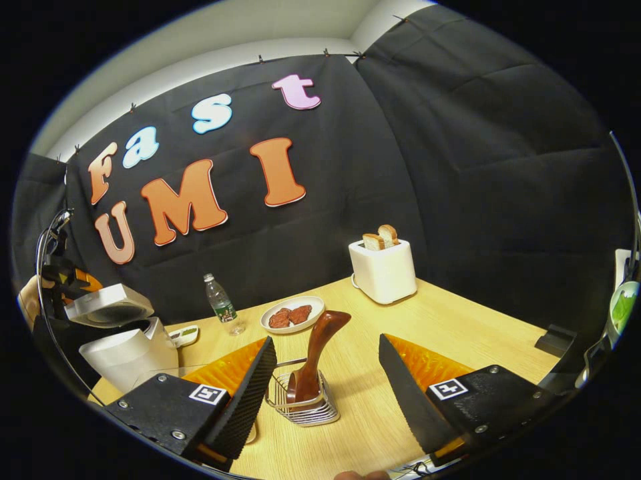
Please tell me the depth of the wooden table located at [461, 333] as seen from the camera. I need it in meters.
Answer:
The camera is 0.303 m from the wooden table located at [461, 333].
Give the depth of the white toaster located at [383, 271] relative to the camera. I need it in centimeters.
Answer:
Depth: 47.7 cm.
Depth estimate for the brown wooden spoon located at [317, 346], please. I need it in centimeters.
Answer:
22.1 cm.
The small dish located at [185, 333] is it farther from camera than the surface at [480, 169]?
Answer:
yep
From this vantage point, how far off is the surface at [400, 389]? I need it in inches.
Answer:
Approximately 3.3 in.
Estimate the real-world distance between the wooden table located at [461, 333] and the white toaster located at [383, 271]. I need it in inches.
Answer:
Straight line: 9.5 in.
